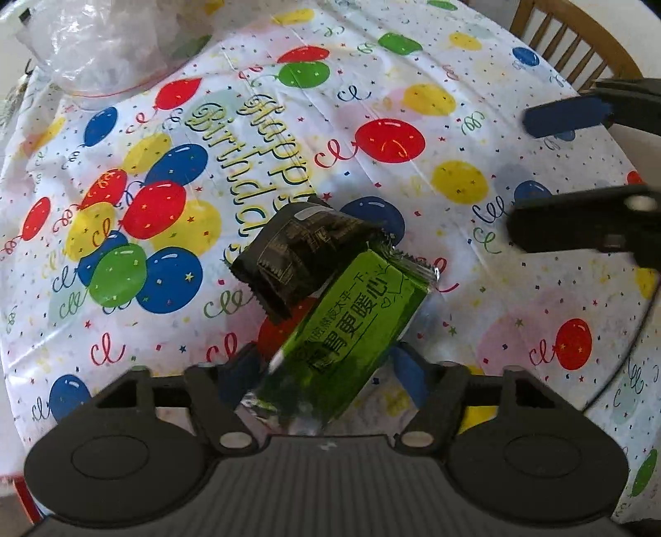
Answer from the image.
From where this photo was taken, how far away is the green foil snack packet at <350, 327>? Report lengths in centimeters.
In camera coordinates, the green foil snack packet at <350, 327> has a depth of 15cm.
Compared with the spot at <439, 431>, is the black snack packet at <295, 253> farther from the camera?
Yes
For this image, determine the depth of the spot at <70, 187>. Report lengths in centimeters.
From the lens, the spot at <70, 187> is about 19cm away.
